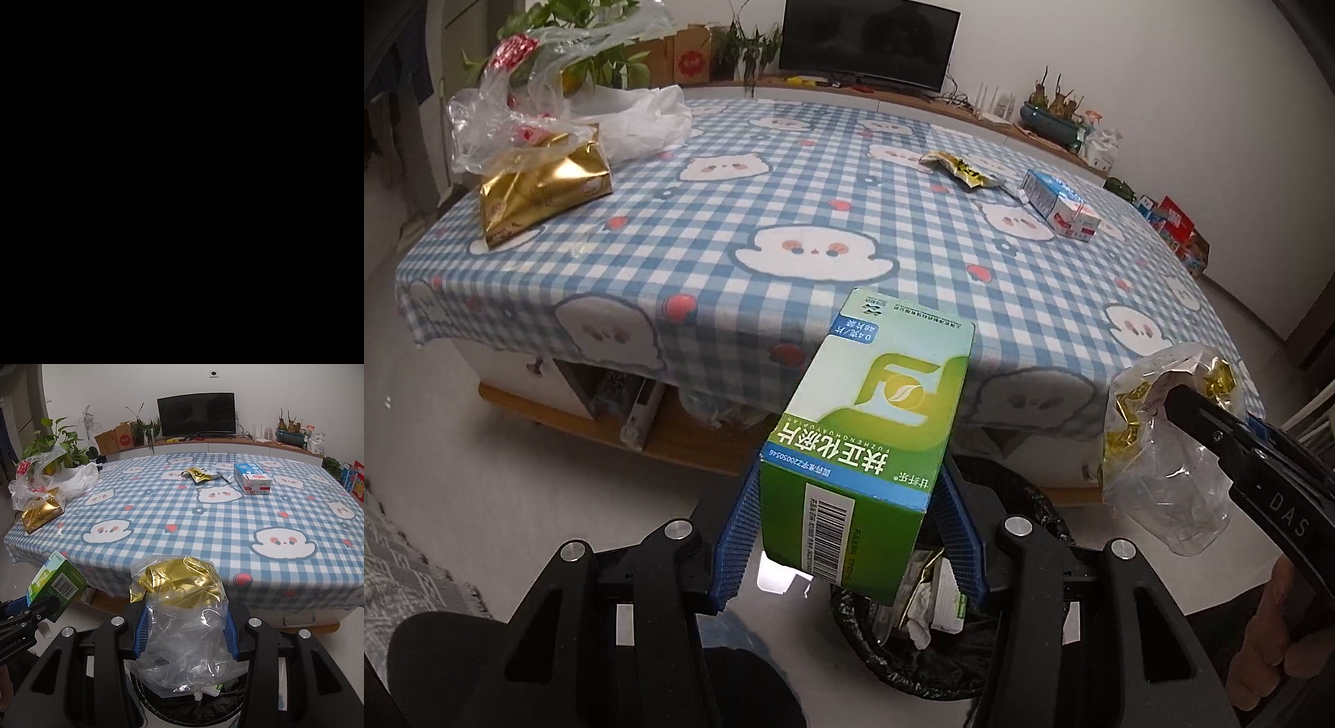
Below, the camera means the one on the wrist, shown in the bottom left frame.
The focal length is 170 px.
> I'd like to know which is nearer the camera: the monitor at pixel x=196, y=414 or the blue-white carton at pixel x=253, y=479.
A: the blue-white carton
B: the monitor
A
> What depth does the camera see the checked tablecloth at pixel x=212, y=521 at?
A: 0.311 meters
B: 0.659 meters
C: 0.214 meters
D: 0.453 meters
A
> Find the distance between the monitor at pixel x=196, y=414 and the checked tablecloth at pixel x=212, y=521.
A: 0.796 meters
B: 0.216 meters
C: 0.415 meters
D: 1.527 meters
D
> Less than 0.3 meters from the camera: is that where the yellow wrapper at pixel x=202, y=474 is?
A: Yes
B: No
B
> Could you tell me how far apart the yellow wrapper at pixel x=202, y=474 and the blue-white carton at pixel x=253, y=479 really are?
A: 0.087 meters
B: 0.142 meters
B
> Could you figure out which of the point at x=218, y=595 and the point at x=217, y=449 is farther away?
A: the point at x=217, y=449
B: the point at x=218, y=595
A
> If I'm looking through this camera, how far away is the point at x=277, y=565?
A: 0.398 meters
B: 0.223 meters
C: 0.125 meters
B
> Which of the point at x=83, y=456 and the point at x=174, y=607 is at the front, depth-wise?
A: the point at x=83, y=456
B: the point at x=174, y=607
B
